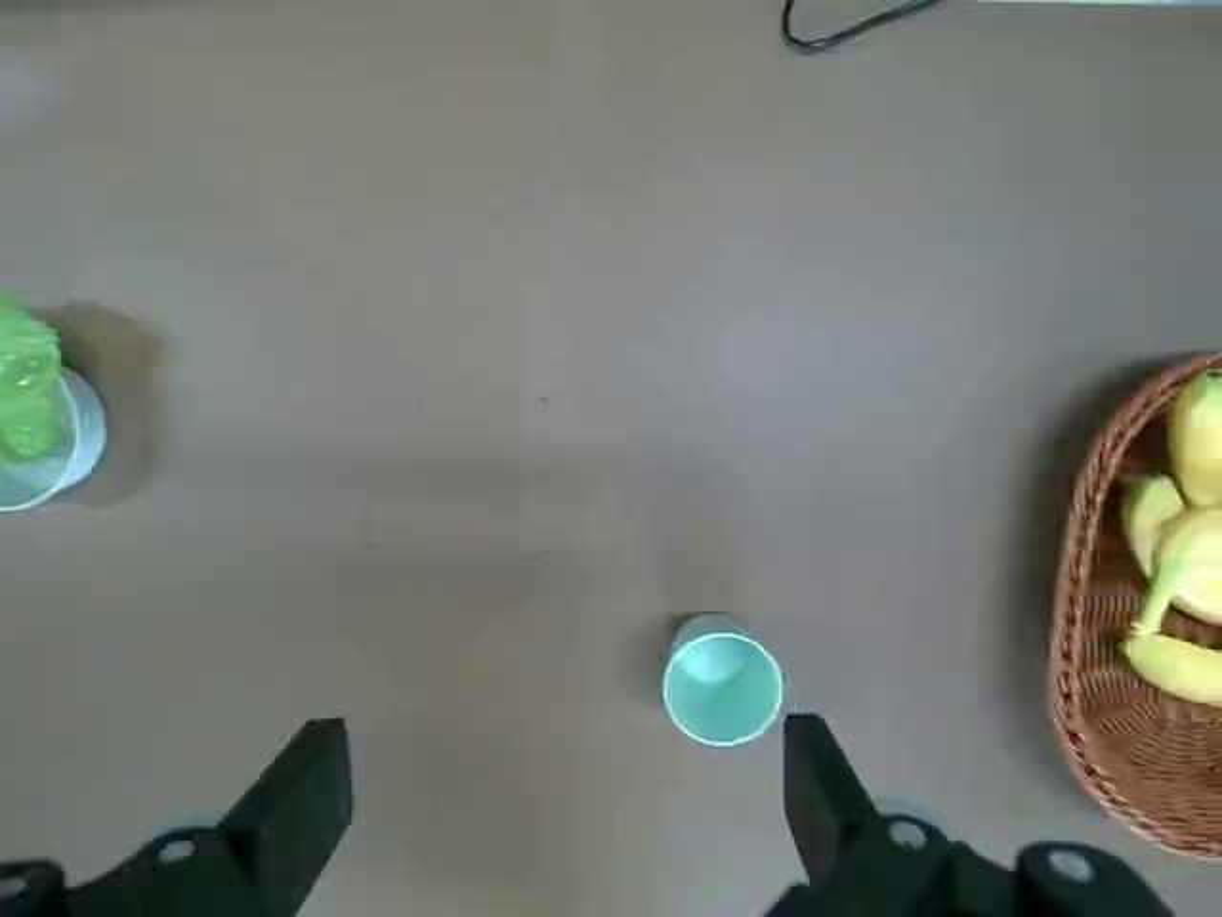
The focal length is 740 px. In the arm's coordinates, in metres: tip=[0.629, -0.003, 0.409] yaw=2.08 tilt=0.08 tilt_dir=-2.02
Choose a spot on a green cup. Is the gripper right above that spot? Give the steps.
Green cup: pixel (722, 682)
Spot straight below the gripper: (628, 505)
Gap right in the image ≈ 0.067 m
Gap up in the image ≈ -0.121 m
Image right, in the arm's axes = (cos(yaw), sin(yaw)) = (cos(2.08), sin(2.08)) = (-0.487, 0.873)
Image up, in the arm's axes = (-sin(yaw), cos(yaw)) = (-0.873, -0.487)
Move = gap right × image right + gap up × image up = 0.067 × (-0.487, 0.873) + (-0.121) × (-0.873, -0.487) = (0.073, 0.117) m
Goal = tip + move = (0.629, -0.003) + (0.073, 0.117) = (0.702, 0.114) m
Distance to move = √(0.073² + 0.117²) = 0.138 m
Lined up (within 0.02 m)? 0.138 ≥ 0.02, so no
